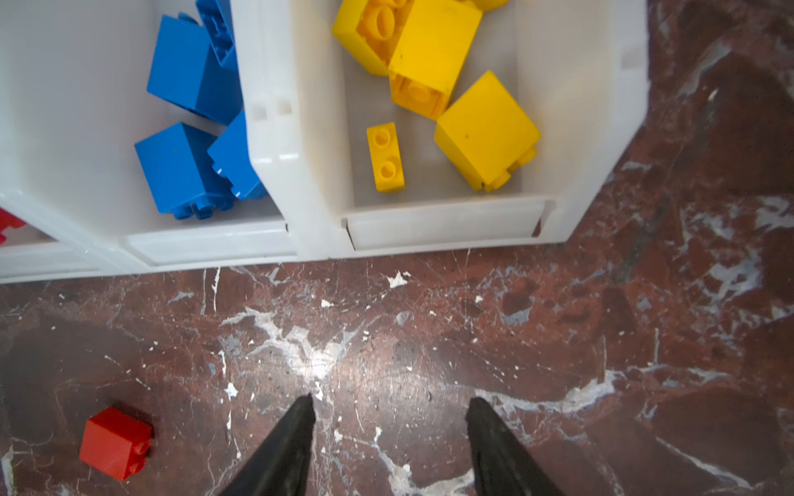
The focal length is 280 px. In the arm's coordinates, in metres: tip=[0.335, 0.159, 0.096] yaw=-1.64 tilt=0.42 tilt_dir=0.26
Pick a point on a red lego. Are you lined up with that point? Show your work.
Red lego: pixel (117, 441)
Where the gripper would land: (404, 322)
Gap right in the picture ≈ -0.204 m
Gap up in the picture ≈ -0.084 m
Picture right, in the arm's axes = (cos(yaw), sin(yaw)) = (cos(-1.64), sin(-1.64)) = (-0.069, -0.998)
Picture up, in the arm's axes = (-sin(yaw), cos(yaw)) = (0.998, -0.069)
Move = gap right * picture right + gap up * picture up = -0.204 * (-0.069, -0.998) + (-0.084) * (0.998, -0.069) = (-0.070, 0.209) m
New position = tip + move = (0.335, 0.159) + (-0.070, 0.209) = (0.265, 0.368) m
Distance to move = sqrt((-0.070)^2 + 0.209^2) = 0.220 m
Lined up (within 0.02 m)? 0.220 >= 0.02, so no
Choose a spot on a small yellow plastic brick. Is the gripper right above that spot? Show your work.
Small yellow plastic brick: pixel (442, 25)
Where the gripper would land: (404, 322)
Gap right in the picture ≈ 0.022 m
Gap up in the picture ≈ 0.146 m
Picture right, in the arm's axes = (cos(yaw), sin(yaw)) = (cos(-1.64), sin(-1.64)) = (-0.069, -0.998)
Picture up, in the arm's axes = (-sin(yaw), cos(yaw)) = (0.998, -0.069)
Move = gap right * picture right + gap up * picture up = 0.022 * (-0.069, -0.998) + 0.146 * (0.998, -0.069) = (0.144, -0.032) m
New position = tip + move = (0.335, 0.159) + (0.144, -0.032) = (0.479, 0.127) m
Distance to move = sqrt(0.144^2 + (-0.032)^2) = 0.148 m
Lined up (within 0.02 m)? 0.148 >= 0.02, so no
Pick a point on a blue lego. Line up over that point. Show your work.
Blue lego: pixel (188, 190)
Where the gripper would land: (404, 322)
Gap right in the picture ≈ -0.115 m
Gap up in the picture ≈ 0.077 m
Picture right, in the arm's axes = (cos(yaw), sin(yaw)) = (cos(-1.64), sin(-1.64)) = (-0.069, -0.998)
Picture up, in the arm's axes = (-sin(yaw), cos(yaw)) = (0.998, -0.069)
Move = gap right * picture right + gap up * picture up = -0.115 * (-0.069, -0.998) + 0.077 * (0.998, -0.069) = (0.085, 0.109) m
New position = tip + move = (0.335, 0.159) + (0.085, 0.109) = (0.420, 0.268) m
Distance to move = sqrt(0.085^2 + 0.109^2) = 0.138 m
Lined up before the move (within 0.02 m)? 0.138 >= 0.02, so no
